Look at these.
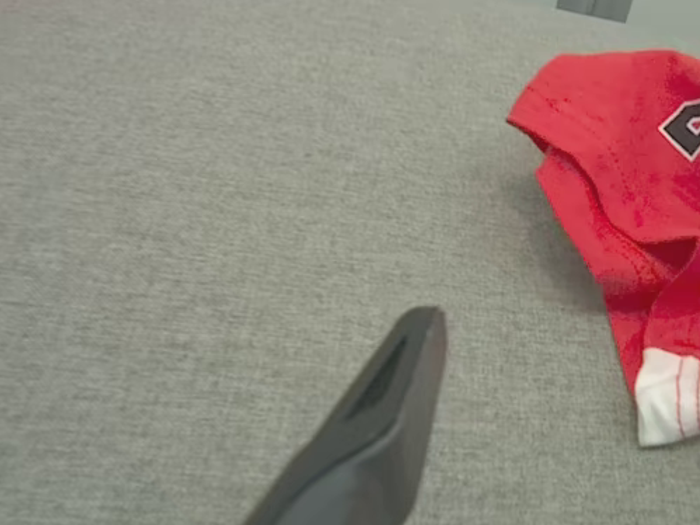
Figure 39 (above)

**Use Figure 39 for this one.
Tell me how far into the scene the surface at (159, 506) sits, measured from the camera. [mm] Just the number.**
159

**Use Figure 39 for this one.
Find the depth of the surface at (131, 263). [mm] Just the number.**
209

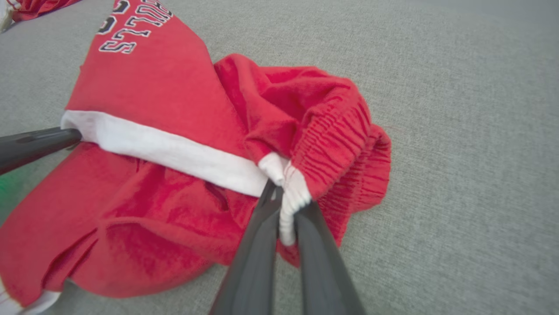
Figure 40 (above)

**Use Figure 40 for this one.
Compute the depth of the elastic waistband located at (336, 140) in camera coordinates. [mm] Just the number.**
79

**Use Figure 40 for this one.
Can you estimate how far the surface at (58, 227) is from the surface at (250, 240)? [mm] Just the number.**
130

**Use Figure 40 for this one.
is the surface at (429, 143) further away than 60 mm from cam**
Yes.

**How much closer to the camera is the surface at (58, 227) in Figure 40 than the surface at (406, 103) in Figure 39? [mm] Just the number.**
158

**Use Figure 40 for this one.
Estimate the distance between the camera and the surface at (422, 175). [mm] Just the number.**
125

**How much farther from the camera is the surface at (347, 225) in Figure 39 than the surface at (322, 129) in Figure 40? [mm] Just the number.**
142

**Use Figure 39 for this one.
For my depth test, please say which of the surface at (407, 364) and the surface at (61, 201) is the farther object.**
surface at (61, 201)

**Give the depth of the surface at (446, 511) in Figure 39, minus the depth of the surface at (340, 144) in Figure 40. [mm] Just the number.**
76

